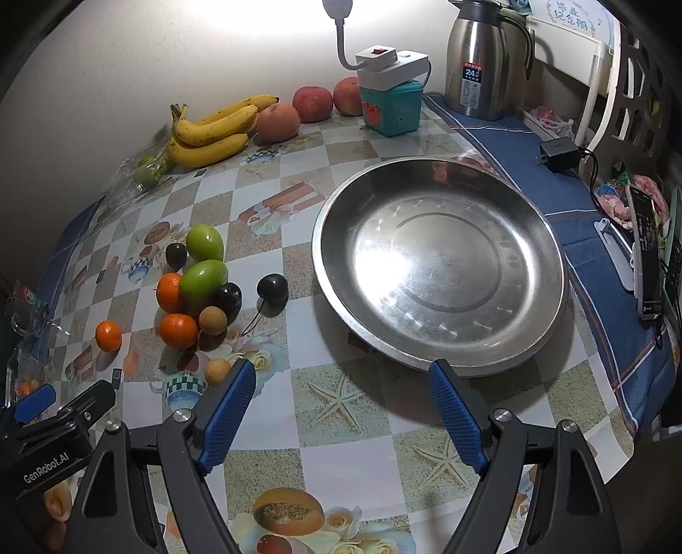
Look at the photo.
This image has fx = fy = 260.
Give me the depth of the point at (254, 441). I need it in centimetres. 17.1 cm.
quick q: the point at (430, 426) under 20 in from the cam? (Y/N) Y
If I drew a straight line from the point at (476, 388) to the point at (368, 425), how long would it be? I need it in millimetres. 87 mm
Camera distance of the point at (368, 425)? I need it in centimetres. Looks like 17.0 cm.
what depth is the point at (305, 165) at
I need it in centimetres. 32.5 cm from the camera.
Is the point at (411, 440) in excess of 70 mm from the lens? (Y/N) Y
